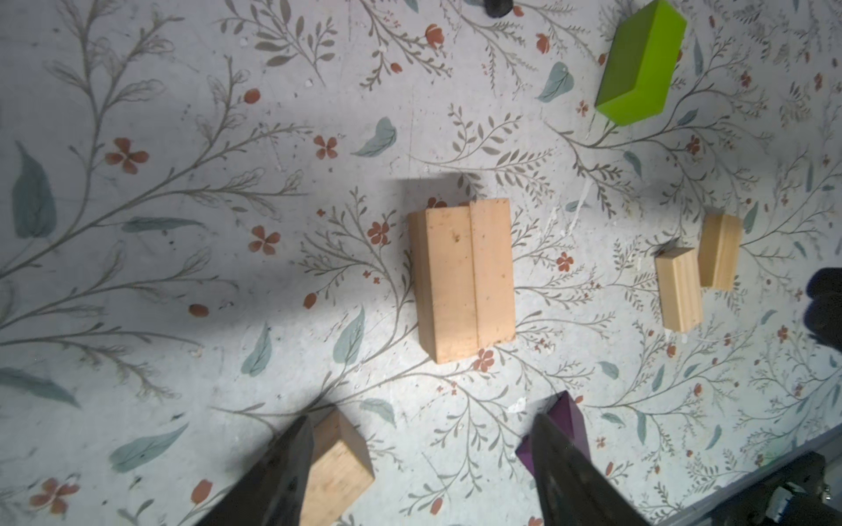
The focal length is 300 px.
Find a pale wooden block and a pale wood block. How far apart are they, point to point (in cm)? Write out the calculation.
Pale wooden block: pixel (440, 232), depth ≈ 14.9 cm
Pale wood block: pixel (489, 212), depth ≈ 15.8 cm
Offset in the image plane ≈ 2.9 cm
Depth offset = 15.8 − 14.9 = 0.9 cm
Distance = √(offset in the image plane² + depth offset²) = √(2.9² + 0.9²) = 3.0 cm
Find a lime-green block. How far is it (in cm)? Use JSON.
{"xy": [650, 35], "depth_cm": 19.0}
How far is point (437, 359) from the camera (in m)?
0.153
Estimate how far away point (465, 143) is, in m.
0.182
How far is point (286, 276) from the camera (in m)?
0.153
